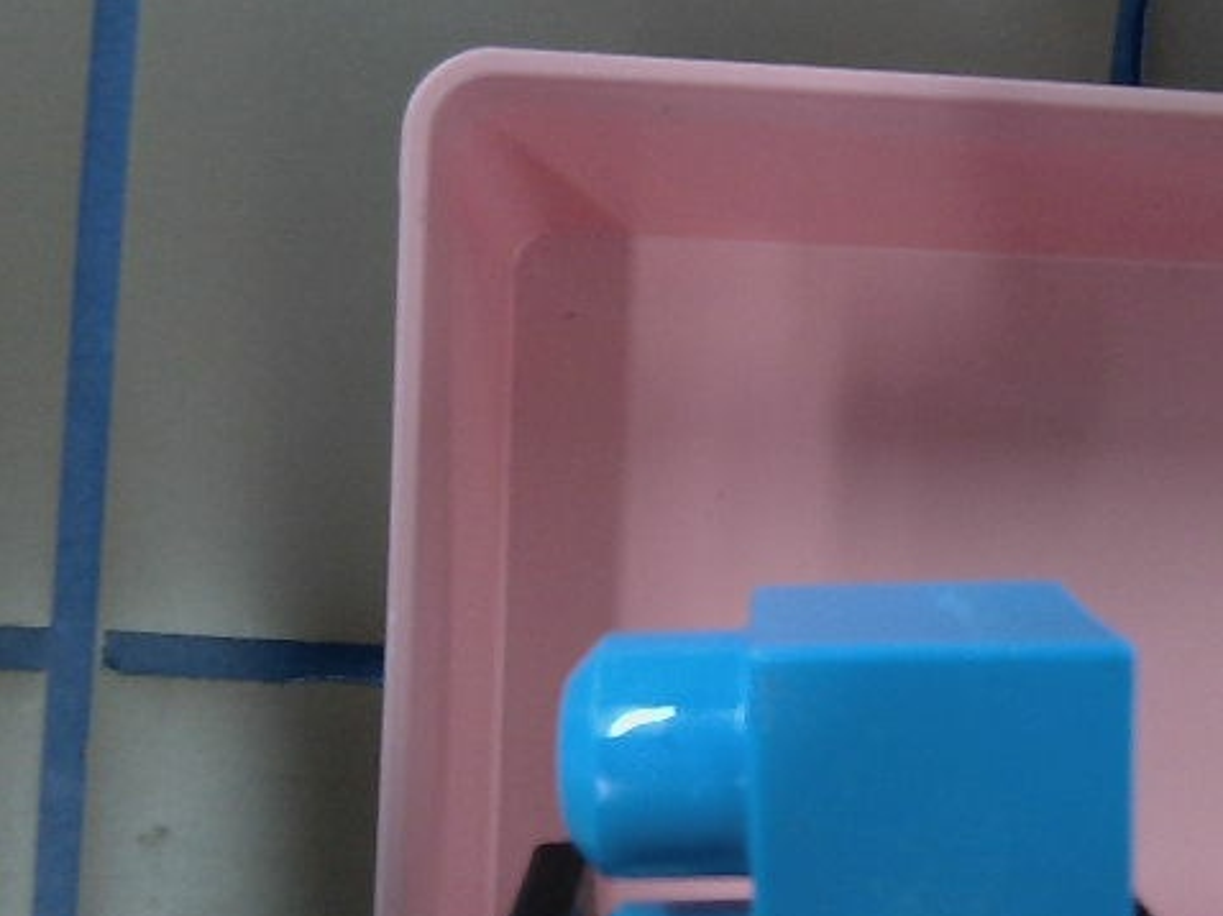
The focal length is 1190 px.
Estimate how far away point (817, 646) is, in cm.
11.7
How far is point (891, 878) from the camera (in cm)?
11.8
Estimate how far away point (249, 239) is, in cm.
26.5
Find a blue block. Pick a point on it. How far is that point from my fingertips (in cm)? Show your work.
Where the fingertips would meet: pixel (833, 893), depth ≈ 16.0 cm
Blue block: pixel (907, 756), depth ≈ 11.6 cm
Forward = object depth − fingertip depth = 11.6 − 16.0 = -4.4 cm
Right of the fingertips ≈ 0.4 cm
Down from the fingertips ≈ -2.9 cm
Total distance = √(forward² + right² + down²) = √((-4.4)² + 0.4² + (-2.9)²) = 5.3 cm
